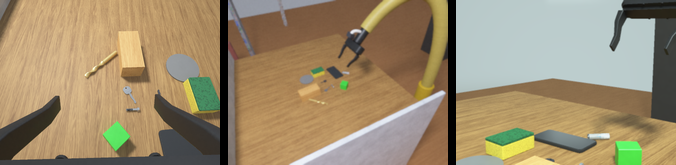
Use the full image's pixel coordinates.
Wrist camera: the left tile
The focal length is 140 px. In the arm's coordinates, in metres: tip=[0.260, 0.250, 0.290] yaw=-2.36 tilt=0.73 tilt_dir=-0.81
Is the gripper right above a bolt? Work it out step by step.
Bolt: at (136, 109)
Going straight down, the gripper lands at: (106, 129)
Error right in the image ≈ 0.076 m
Error up in the image ≈ 0.044 m
Image right, in the arm's axes = (cos(yaw), sin(yaw)) = (cos(-2.36), sin(-2.36)) = (-0.710, -0.704)
Image up, in the arm's axes = (-sin(yaw), cos(yaw)) = (0.704, -0.710)
Move = error right × image right + error up × image up = 0.076 × (-0.710, -0.704) + 0.044 × (0.704, -0.710) = (-0.023, -0.085) m
Goal = tip + move = (0.260, 0.250) + (-0.023, -0.085) = (0.237, 0.165) m
Distance to move = √((-0.023)² + (-0.085)²) = 0.088 m
Lined up (within 0.02 m)? 0.088 ≥ 0.02, so no
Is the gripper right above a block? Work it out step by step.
Block: at (129, 54)
Going straight down, the gripper lands at: (106, 129)
Error right in the image ≈ 0.065 m
Error up in the image ≈ 0.181 m
Image right, in the arm's axes = (cos(yaw), sin(yaw)) = (cos(-2.36), sin(-2.36)) = (-0.710, -0.704)
Image up, in the arm's axes = (-sin(yaw), cos(yaw)) = (0.704, -0.710)
Move = error right × image right + error up × image up = 0.065 × (-0.710, -0.704) + 0.181 × (0.704, -0.710) = (0.081, -0.174) m
Goal = tip + move = (0.260, 0.250) + (0.081, -0.174) = (0.341, 0.076) m
Distance to move = √(0.081² + (-0.174)²) = 0.192 m
Lined up (within 0.02 m)? 0.192 ≥ 0.02, so no
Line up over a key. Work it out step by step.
Key: at (128, 92)
Going straight down, the gripper lands at: (106, 129)
Error right in the image ≈ 0.062 m
Error up in the image ≈ 0.091 m
Image right, in the arm's axes = (cos(yaw), sin(yaw)) = (cos(-2.36), sin(-2.36)) = (-0.710, -0.704)
Image up, in the arm's axes = (-sin(yaw), cos(yaw)) = (0.704, -0.710)
Move = error right × image right + error up × image up = 0.062 × (-0.710, -0.704) + 0.091 × (0.704, -0.710) = (0.020, -0.108) m
Goal = tip + move = (0.260, 0.250) + (0.020, -0.108) = (0.280, 0.142) m
Distance to move = √(0.020² + (-0.108)²) = 0.110 m
Lined up to begin with (within 0.02 m)? 0.110 ≥ 0.02, so no
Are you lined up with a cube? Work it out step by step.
Cube: at (116, 136)
Going straight down, the gripper lands at: (106, 129)
Error right in the image ≈ 0.020 m
Error up in the image ≈ -0.018 m
Image right, in the arm's axes = (cos(yaw), sin(yaw)) = (cos(-2.36), sin(-2.36)) = (-0.710, -0.704)
Image up, in the arm's axes = (-sin(yaw), cos(yaw)) = (0.704, -0.710)
Move = error right × image right + error up × image up = 0.020 × (-0.710, -0.704) + (-0.018) × (0.704, -0.710) = (-0.027, -0.001) m
Goal = tip + move = (0.260, 0.250) + (-0.027, -0.001) = (0.233, 0.249) m
Distance to move = √((-0.027)² + (-0.001)²) = 0.027 m
Lined up (within 0.02 m)? 0.027 ≥ 0.02, so no
